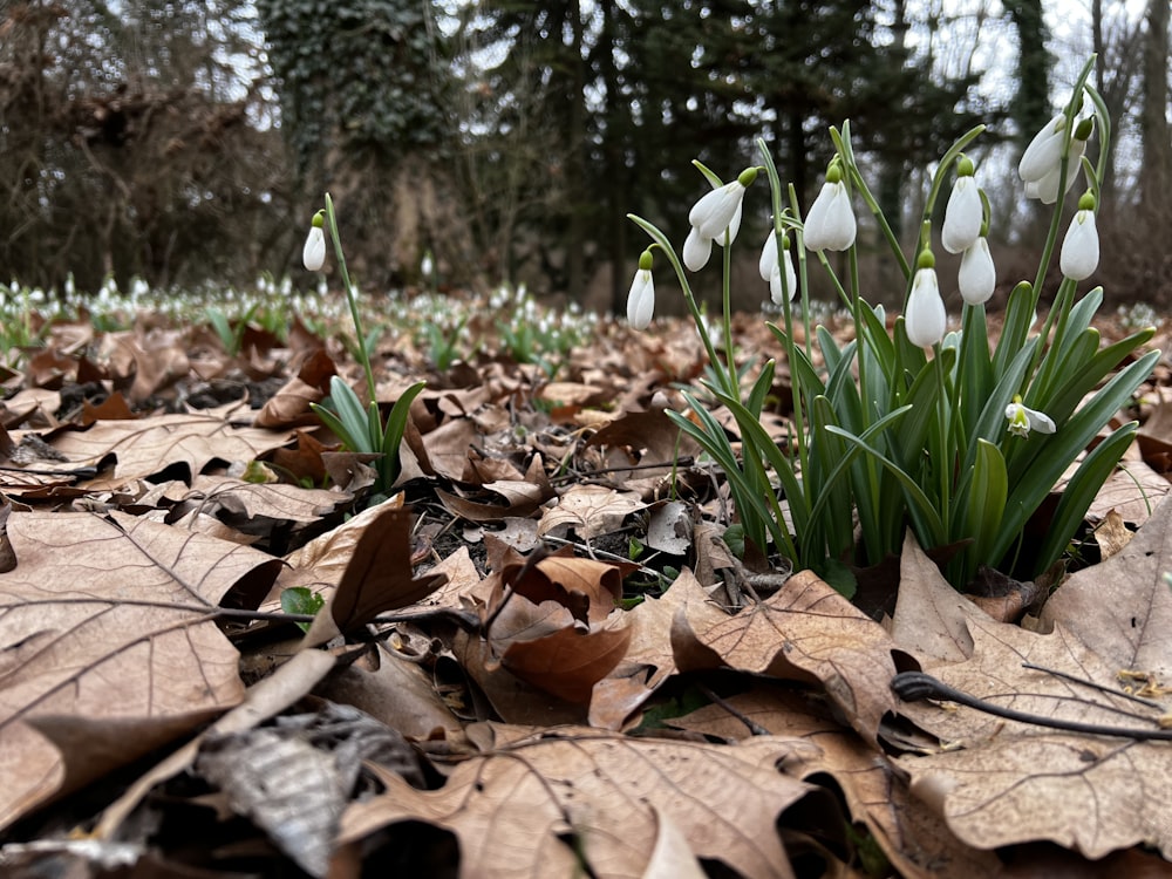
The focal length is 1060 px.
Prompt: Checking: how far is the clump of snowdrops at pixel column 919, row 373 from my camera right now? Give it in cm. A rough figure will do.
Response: 33 cm

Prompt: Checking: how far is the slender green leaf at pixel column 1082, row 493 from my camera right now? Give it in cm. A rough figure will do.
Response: 35 cm

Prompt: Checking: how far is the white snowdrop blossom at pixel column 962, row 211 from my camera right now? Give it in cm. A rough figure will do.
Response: 30 cm

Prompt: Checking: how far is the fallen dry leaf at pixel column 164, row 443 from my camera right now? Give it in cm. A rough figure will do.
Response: 51 cm

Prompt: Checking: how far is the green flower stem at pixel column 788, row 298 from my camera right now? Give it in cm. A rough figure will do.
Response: 34 cm

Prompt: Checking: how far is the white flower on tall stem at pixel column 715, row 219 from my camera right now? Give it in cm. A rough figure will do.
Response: 34 cm

